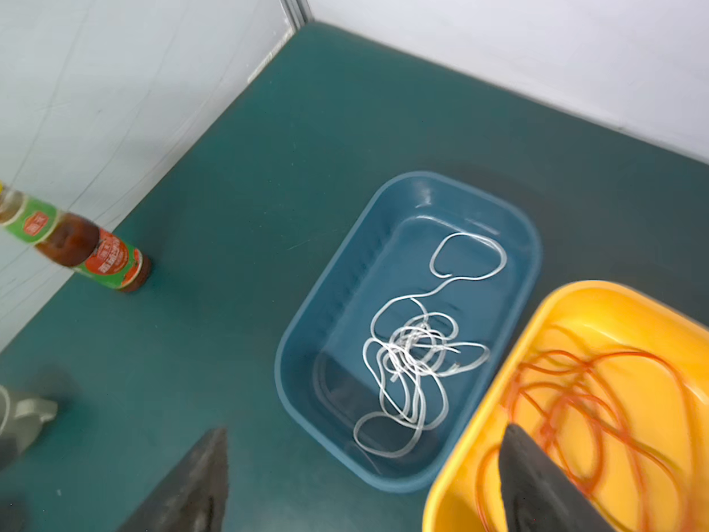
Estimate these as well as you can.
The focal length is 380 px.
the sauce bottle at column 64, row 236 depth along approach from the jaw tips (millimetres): 285
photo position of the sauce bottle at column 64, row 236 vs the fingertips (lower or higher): higher
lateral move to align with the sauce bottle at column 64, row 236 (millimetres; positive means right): -300
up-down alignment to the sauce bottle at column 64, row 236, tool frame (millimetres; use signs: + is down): 90
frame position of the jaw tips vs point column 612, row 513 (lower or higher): higher
